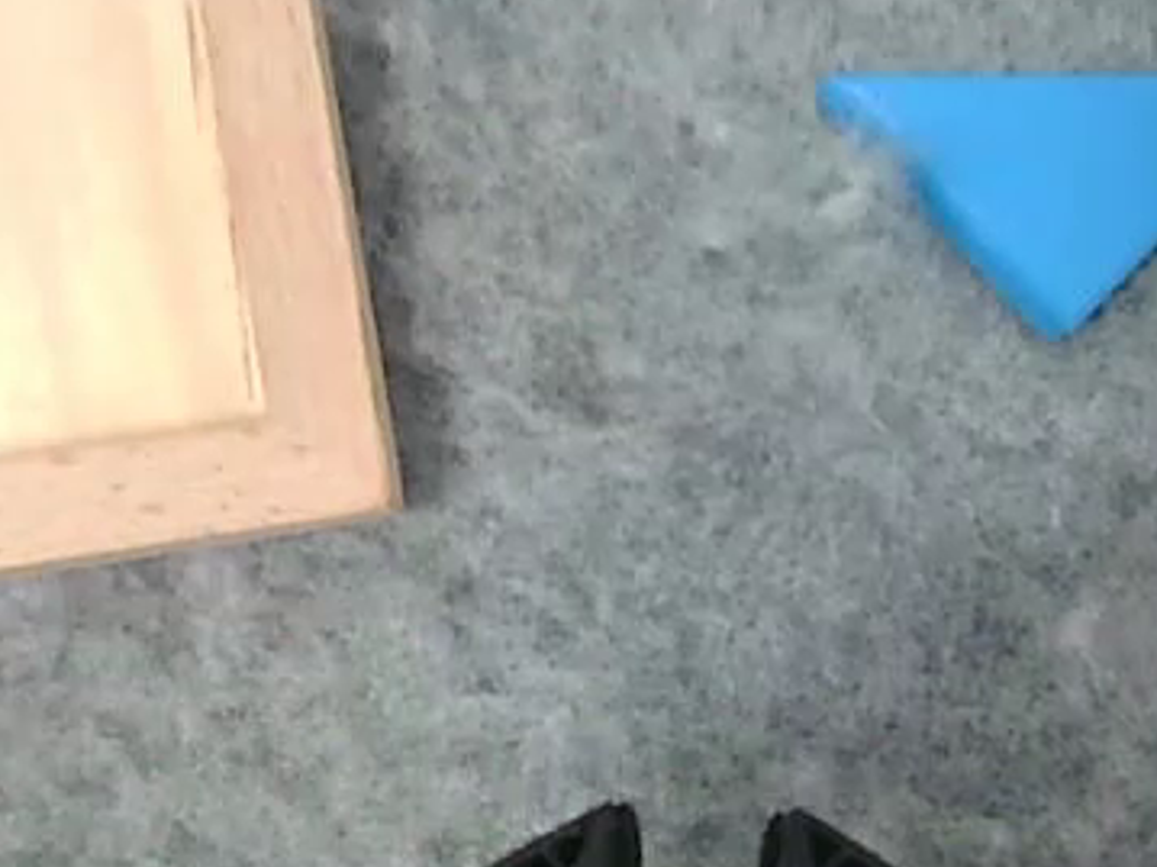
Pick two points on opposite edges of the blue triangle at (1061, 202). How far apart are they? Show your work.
Actual size ≈ 2.5 cm
Endpoints: (1061, 75), (1061, 336)
Size in pixels = 336 − 75 = 261 px
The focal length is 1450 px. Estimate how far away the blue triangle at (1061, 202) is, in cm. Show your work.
Depth = focal length × actual size ÷ size in pixels = 1450 × 2.5 ÷ 261 = 13.9 cm
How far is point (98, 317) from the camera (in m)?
0.14
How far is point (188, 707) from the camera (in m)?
0.14
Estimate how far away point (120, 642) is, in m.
0.14
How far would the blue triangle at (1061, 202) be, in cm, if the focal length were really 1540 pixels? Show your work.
Depth = focal length × actual size ÷ size in pixels = 1540 × 2.5 ÷ 261 = 14.8 cm
